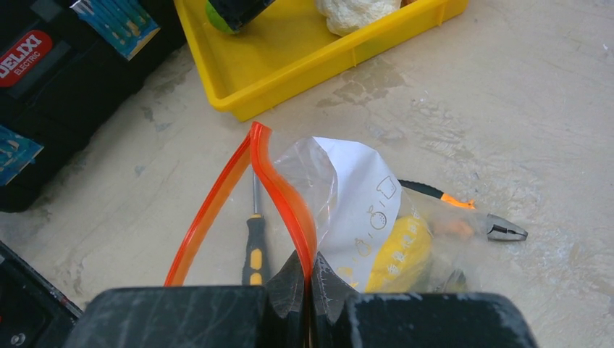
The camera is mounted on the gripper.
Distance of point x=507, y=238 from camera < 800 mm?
Yes
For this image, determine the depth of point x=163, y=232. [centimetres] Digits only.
39.7
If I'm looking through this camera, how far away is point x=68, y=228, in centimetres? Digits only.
43.2
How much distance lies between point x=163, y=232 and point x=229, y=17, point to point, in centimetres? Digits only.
28.1
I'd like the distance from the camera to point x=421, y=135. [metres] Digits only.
0.371
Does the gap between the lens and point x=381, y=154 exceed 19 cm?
Yes
